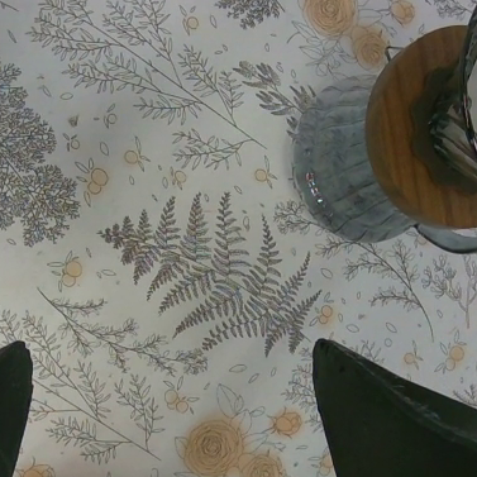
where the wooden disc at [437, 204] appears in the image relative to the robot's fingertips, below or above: above
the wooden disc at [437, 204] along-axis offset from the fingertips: 0.11 metres
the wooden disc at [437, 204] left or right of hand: right
